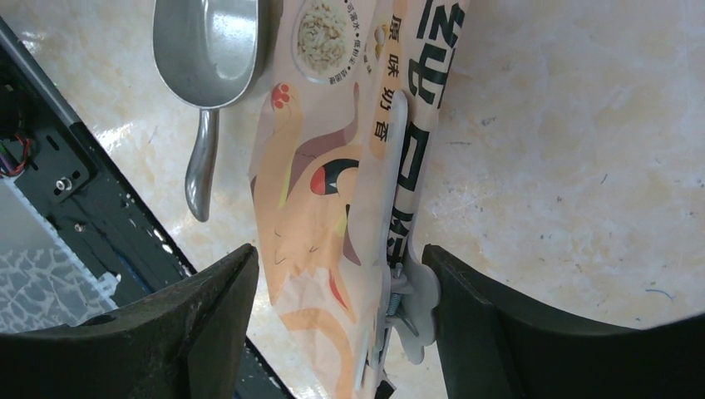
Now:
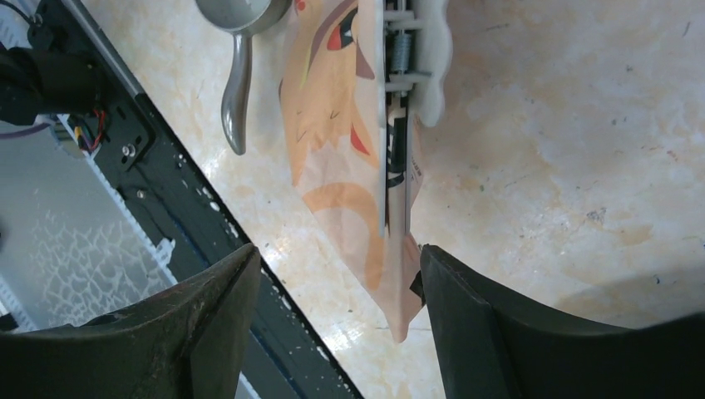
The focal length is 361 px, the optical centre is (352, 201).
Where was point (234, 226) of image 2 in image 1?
[188, 269]
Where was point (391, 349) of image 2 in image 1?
hidden
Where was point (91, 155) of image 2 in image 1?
[10, 177]
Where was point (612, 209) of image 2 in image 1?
hidden
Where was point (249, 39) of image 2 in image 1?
[217, 112]
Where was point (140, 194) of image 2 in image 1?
[78, 227]
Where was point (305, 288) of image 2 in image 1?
[260, 330]
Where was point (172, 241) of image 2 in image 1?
[117, 275]
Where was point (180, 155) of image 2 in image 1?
[128, 195]
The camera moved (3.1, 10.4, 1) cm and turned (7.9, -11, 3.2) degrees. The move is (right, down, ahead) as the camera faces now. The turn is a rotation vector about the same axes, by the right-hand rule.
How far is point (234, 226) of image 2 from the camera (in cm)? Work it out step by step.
Same point in image 1: (188, 269)
Lens distortion: small
Corrected for the turn = (188, 269) rotated by (-7.9, 11, -3.2) degrees = (267, 323)
Shift in y = 323 - 226 = 97 px
Pixels from centre = 323 - 201 = 122 px
Depth = (focal length * move down - pixels from centre * move ahead) / shift = (361 * 10.4 - 122 * 1) / 97 = (3754.4 - 122) / 97 = 3632.4 / 97 = 37.4 cm
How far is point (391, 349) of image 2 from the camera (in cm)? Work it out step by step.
Same point in image 1: hidden, so can't triangulate
Estimated depth ≈ 33.5 cm
